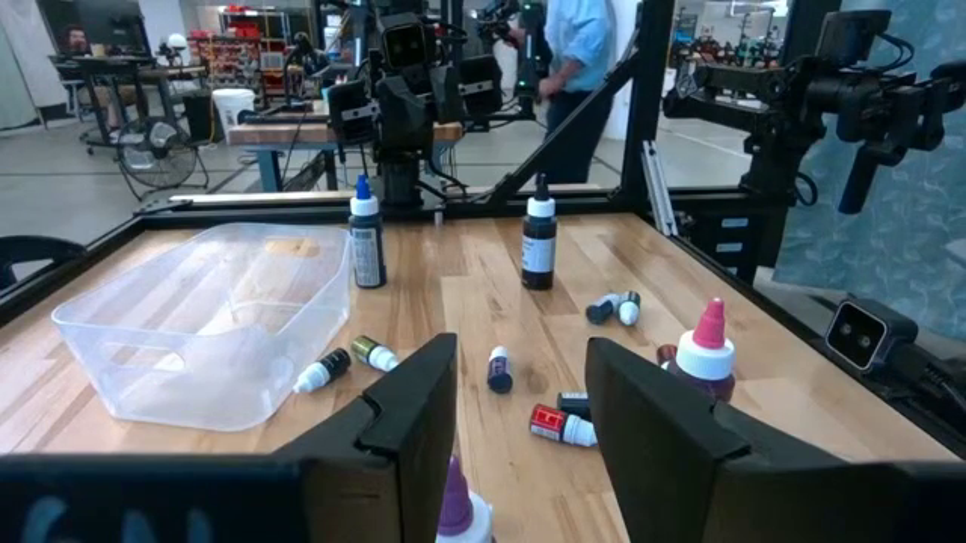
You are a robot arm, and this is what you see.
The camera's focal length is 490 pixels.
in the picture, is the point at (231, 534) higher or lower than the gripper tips lower
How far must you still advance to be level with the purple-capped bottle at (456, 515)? 85 mm
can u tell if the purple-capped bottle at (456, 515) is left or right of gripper left
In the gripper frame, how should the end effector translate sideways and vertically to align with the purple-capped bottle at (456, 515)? left: 25 mm, down: 133 mm
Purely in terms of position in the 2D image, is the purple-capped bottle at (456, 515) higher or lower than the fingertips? lower
